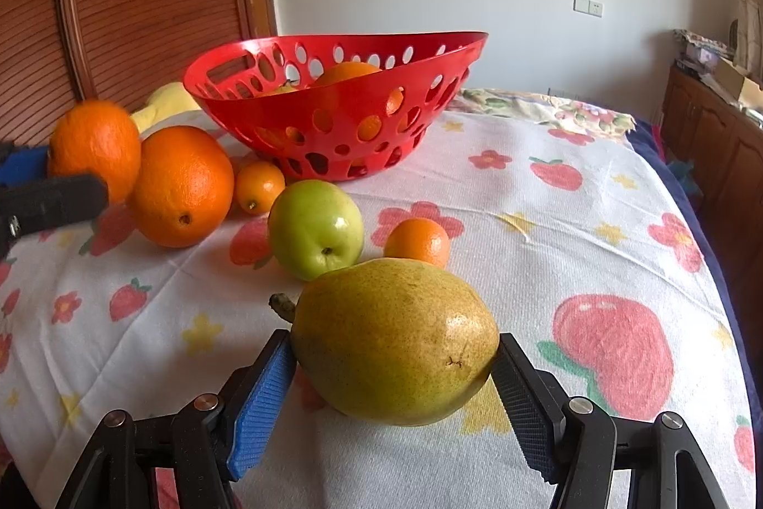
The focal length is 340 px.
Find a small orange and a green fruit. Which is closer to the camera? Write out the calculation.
Small orange: pixel (421, 239), depth ≈ 16.1 cm
Green fruit: pixel (396, 342), depth ≈ 9.2 cm
Compare the depths: 9.2 < 16.1
Closer: green fruit
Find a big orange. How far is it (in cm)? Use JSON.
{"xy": [181, 197], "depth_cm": 16.1}
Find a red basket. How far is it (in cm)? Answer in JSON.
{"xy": [313, 129], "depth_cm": 18.5}
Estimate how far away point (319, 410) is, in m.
0.126
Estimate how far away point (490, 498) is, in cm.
9.6
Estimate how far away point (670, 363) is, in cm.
12.6
